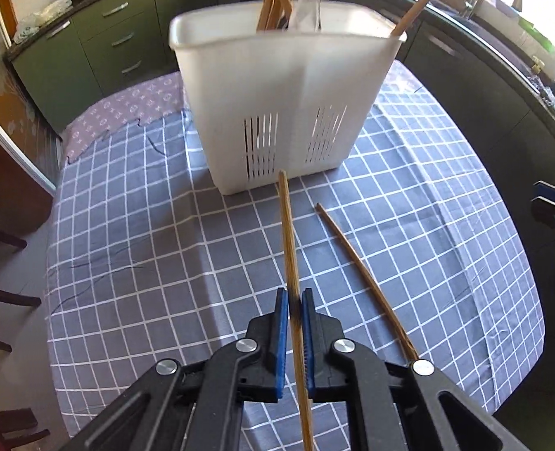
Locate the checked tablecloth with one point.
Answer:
(151,232)

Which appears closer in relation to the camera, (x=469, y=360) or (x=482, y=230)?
(x=469, y=360)

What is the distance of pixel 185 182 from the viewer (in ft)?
0.802

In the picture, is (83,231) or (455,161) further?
(455,161)

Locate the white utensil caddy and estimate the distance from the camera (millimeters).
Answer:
(283, 104), 151 millimeters

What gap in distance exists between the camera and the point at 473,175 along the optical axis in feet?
0.902

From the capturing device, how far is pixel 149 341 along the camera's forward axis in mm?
183

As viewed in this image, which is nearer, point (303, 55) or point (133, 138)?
point (303, 55)

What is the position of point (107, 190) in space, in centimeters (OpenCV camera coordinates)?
(-19.2, -4.1, 23.9)

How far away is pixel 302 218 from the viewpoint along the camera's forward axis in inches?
9.21

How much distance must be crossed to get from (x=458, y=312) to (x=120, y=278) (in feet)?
1.102

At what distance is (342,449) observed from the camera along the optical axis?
0.150m

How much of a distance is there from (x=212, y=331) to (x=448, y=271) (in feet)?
0.778

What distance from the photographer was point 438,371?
0.188ft

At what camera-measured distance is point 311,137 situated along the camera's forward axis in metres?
0.194

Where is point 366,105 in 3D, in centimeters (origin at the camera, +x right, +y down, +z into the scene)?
(6.7, -9.4, 17.2)

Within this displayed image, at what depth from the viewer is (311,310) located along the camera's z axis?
0.100 metres

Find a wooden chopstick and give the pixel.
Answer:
(289, 232)

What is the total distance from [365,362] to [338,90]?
0.518 ft

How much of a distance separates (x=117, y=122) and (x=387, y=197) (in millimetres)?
359
